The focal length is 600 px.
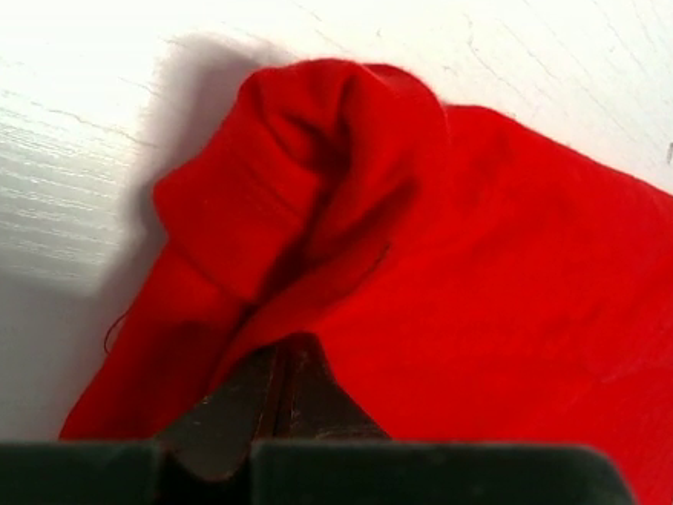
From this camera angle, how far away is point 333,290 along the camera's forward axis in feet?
0.399

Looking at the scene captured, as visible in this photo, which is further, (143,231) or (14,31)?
(143,231)

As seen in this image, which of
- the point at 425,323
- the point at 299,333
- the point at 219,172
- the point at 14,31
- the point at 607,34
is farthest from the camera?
the point at 607,34

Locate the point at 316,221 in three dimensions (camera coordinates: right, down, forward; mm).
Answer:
(-4, -6, 121)

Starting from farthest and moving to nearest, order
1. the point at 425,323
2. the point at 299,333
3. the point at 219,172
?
the point at 425,323 → the point at 299,333 → the point at 219,172

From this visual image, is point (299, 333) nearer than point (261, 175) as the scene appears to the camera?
No

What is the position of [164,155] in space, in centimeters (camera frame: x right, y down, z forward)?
(-3.3, -1.8, 11.4)

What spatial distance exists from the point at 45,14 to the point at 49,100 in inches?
0.52

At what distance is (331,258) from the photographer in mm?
123

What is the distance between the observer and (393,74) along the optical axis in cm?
12.7

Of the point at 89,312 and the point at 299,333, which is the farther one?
the point at 299,333

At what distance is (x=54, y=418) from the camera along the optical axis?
118 mm

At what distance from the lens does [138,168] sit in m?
0.112

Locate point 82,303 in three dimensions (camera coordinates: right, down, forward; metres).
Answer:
(-0.049, 0.010, 0.113)

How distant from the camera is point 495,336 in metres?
0.200

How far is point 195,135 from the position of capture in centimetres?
11.7

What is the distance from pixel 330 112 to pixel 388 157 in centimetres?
1.4

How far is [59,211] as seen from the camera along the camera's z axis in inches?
4.12

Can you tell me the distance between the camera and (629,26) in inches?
8.18

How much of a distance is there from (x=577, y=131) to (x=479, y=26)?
0.070 metres

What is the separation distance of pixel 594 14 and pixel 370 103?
11.8 centimetres

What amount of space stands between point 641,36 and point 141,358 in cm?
19.9

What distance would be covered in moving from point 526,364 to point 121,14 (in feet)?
0.575
